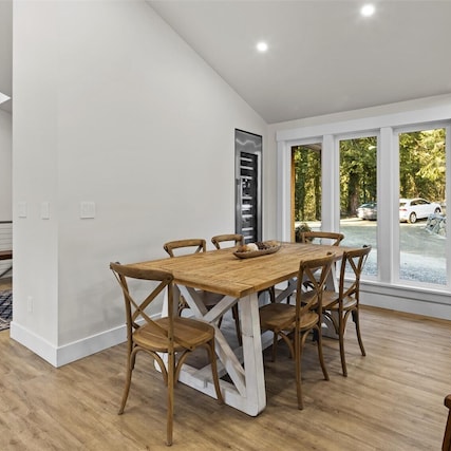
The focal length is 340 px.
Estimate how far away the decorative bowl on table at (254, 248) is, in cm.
279.5
